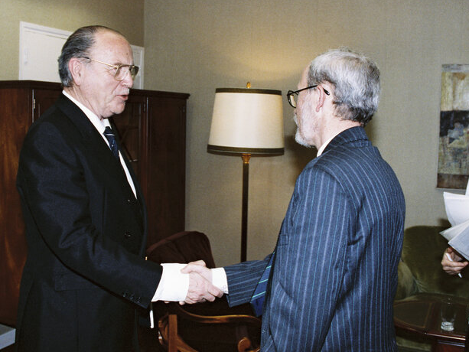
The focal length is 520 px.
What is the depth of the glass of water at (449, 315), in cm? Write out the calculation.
Edge pixels: (448, 297), (447, 331)
Physical size ≈ 19.2 cm
Apparent size = √((448 − 447)² + (331 − 297)²) = 34 px
Depth = focal length × physical size ÷ apparent size = 520 × 19.2 ÷ 34 = 293.6 cm
